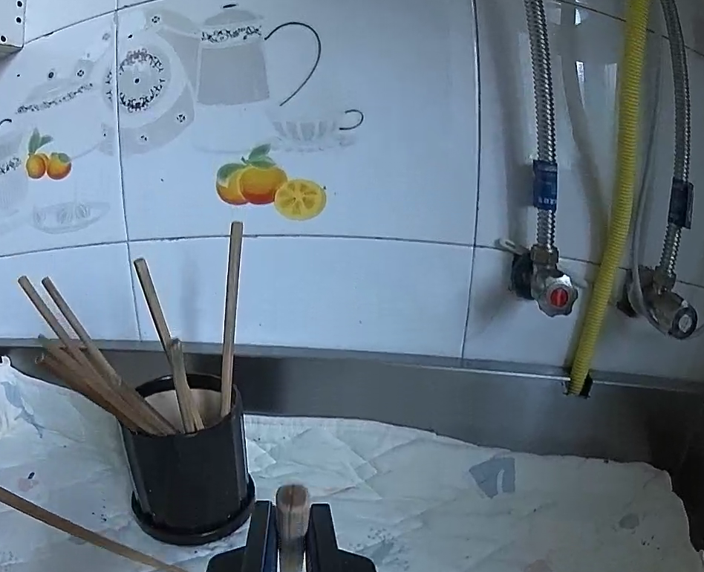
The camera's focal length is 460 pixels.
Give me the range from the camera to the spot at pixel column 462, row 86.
371 mm

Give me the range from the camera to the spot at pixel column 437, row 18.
355 mm

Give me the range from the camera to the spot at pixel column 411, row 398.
416 mm

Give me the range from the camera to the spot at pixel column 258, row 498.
376 mm

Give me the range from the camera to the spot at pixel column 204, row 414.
375 mm

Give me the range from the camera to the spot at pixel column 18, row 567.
248 mm

